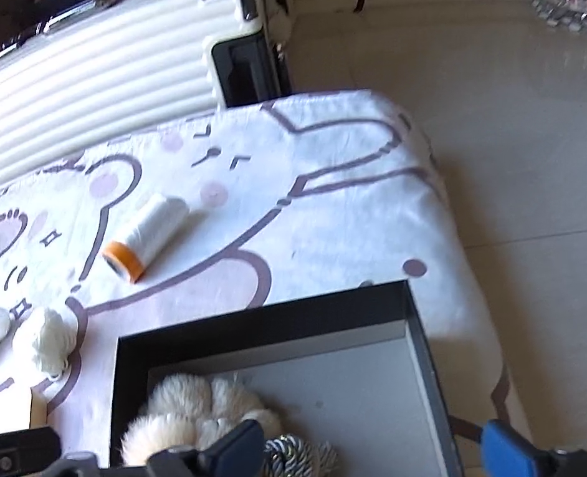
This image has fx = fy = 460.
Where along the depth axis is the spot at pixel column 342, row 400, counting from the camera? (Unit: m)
roughly 0.301 m
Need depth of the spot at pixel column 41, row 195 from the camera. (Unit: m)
roughly 0.586 m
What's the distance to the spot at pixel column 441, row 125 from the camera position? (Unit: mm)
roughly 793 mm
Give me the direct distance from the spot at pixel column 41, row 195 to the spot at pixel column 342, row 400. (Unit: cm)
roughly 51.7 cm
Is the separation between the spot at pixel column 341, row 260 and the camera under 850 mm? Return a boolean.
true
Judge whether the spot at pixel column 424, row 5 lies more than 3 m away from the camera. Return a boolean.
false
